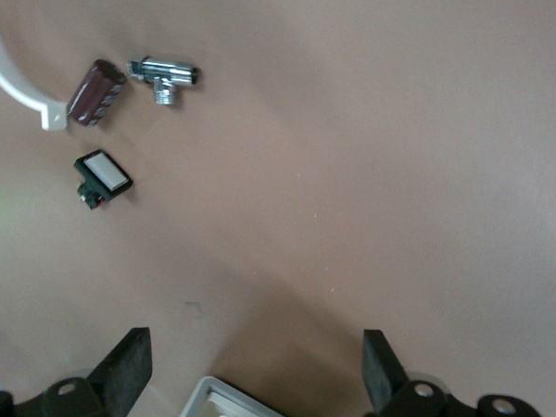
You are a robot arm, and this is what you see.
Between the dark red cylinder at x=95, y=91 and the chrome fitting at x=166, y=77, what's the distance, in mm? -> 74
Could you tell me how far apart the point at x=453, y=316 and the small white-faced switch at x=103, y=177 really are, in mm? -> 375
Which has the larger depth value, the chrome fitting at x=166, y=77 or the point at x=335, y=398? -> point at x=335, y=398
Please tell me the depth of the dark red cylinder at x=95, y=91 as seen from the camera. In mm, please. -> 331
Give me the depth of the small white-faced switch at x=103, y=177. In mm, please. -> 365
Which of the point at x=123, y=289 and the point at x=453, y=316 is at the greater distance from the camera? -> point at x=123, y=289
